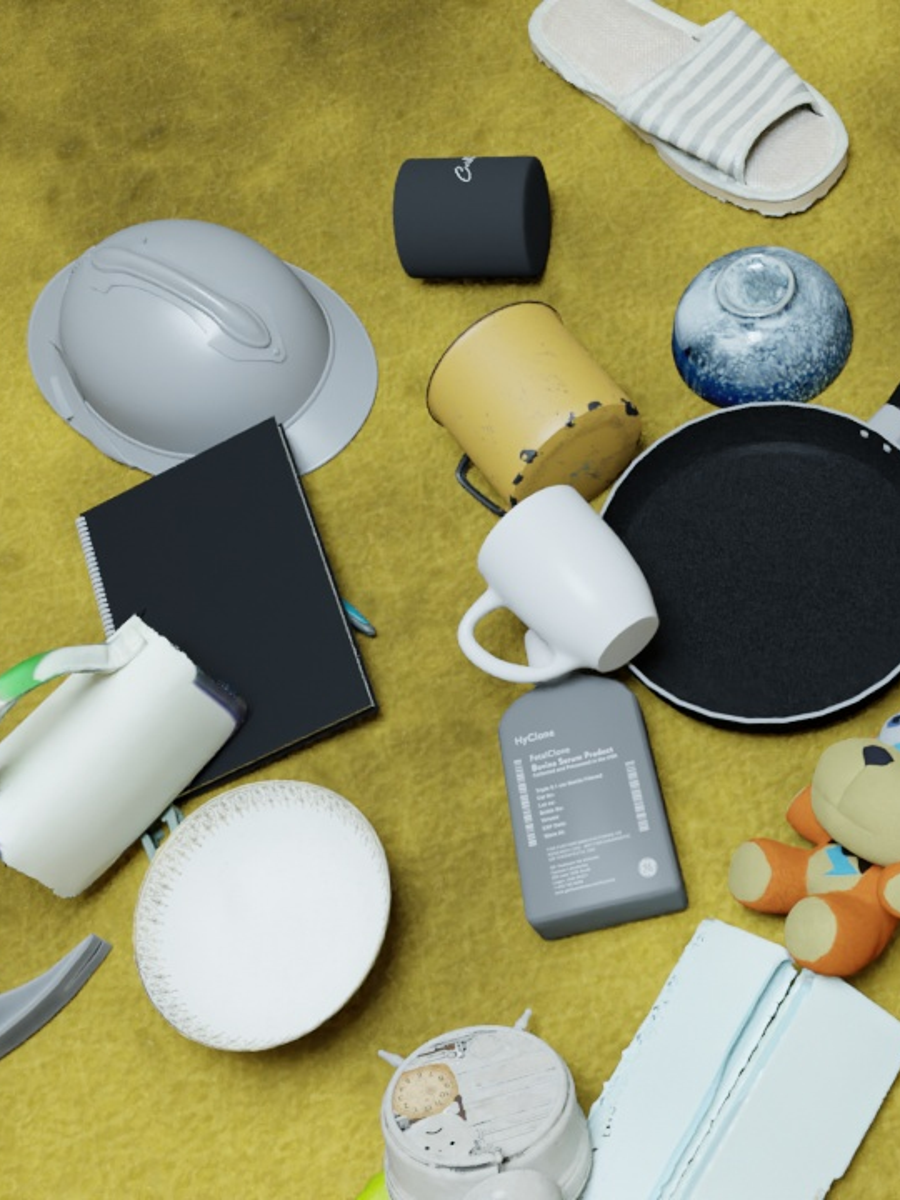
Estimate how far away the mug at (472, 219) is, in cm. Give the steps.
Edge pixels: (392, 219), (551, 219)
True span ≈ 10.7 cm
Apparent span = 551 - 392 = 159 px
Focal length ≈ 1530 px
Distance from the camera = focal length * true span / apparent span = 1530 * 10.7 / 159 = 103.0 cm
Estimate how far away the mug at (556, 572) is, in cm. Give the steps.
Edge pixels: (458, 622), (657, 621)
True span ≈ 11.0 cm
Apparent span = sqrt((657 - 458)^2 + (622 - 621)^2) = 199 px
Distance from the camera = focal length * true span / apparent span = 1530 * 11.0 / 199 = 84.6 cm
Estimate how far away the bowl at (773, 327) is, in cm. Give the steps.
Edge pixels: (672, 328), (853, 329)
True span ≈ 11.3 cm
Apparent span = sqrt((853 - 672)^2 + (329 - 328)^2) = 181 px
Distance from the camera = focal length * true span / apparent span = 1530 * 11.3 / 181 = 95.5 cm
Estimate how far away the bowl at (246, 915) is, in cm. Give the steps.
Edge pixels: (262, 781), (262, 1051)
True span ≈ 14.8 cm
Apparent span = 1051 - 781 = 270 px
Distance from the camera = focal length * true span / apparent span = 1530 * 14.8 / 270 = 83.9 cm
